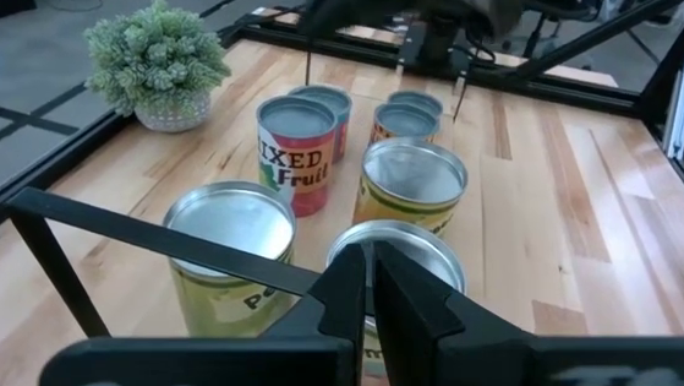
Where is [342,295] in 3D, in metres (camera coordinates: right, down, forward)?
(0.000, 0.019, 0.072)

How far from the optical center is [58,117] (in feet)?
6.608

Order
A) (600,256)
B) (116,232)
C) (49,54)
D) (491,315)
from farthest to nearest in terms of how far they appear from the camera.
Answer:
(49,54)
(600,256)
(116,232)
(491,315)

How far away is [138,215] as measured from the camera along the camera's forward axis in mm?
389

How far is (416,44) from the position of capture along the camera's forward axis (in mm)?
750

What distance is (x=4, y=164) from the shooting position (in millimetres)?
1692

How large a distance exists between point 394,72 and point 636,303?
0.496 metres

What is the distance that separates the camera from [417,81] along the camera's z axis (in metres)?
0.696

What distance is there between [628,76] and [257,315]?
147.33 inches

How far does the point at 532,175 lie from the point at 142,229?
1.626 ft

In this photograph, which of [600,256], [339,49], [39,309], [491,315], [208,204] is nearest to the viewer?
[491,315]

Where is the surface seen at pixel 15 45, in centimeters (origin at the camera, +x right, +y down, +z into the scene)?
(-220.3, -99.0, 256.8)

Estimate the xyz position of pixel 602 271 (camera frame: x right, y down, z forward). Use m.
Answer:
(0.264, 0.079, 0.407)

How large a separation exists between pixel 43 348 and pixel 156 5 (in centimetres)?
36.6

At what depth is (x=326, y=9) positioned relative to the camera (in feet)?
0.830

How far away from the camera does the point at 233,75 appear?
0.636 meters

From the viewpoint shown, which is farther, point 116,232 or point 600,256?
point 600,256

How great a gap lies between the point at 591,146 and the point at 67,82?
2685 millimetres

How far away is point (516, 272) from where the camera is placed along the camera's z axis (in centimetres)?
39.3

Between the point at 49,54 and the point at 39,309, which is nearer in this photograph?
the point at 39,309

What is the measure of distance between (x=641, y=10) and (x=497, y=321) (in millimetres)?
740

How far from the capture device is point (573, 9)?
2252mm

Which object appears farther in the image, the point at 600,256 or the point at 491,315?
the point at 600,256
